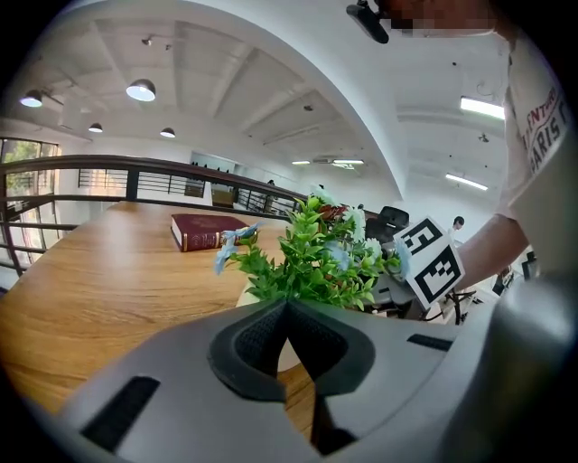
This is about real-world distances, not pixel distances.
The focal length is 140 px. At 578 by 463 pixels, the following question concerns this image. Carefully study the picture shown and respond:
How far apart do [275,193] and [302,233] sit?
90.3 cm

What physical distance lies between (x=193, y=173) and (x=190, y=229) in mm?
537

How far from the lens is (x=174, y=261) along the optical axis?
21.9 cm

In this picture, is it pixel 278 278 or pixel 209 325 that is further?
pixel 278 278

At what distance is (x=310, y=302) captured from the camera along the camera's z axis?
0.313 ft

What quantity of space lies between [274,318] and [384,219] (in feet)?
4.715

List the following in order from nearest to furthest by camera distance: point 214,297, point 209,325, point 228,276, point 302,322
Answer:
point 209,325
point 302,322
point 214,297
point 228,276

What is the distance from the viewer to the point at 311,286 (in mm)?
125

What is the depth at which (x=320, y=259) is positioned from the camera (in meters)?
0.126

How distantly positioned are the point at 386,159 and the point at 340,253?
2.709 m

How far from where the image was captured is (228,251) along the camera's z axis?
0.107 meters

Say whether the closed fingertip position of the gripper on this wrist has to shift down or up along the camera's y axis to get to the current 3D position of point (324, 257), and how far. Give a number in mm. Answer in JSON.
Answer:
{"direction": "up", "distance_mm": 29}

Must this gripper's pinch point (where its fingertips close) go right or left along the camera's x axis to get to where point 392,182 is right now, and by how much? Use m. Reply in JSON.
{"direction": "right", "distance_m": 2.551}

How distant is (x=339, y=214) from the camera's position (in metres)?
0.128

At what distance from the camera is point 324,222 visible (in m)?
0.126

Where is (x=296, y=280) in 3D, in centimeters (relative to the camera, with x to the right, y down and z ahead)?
(1.0, 4.6, 12.4)

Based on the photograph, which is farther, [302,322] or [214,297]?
[214,297]

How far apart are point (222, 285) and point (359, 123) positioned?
2.005 m

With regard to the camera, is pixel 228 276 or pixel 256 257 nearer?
pixel 256 257

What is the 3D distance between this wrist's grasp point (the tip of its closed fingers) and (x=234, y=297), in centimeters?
13.5

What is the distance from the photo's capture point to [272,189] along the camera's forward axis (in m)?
0.941

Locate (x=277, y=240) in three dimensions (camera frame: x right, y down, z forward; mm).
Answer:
(-32, 35, 531)

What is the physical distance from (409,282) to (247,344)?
16.5 cm

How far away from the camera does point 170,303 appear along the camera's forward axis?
5.48 inches

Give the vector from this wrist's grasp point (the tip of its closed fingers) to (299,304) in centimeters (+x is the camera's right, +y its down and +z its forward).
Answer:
(0.2, 0.0, -1.6)

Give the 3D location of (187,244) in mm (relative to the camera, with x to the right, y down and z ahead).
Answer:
(-213, 27, 257)

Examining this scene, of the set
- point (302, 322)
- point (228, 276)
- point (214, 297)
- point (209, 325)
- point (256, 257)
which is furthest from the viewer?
point (228, 276)
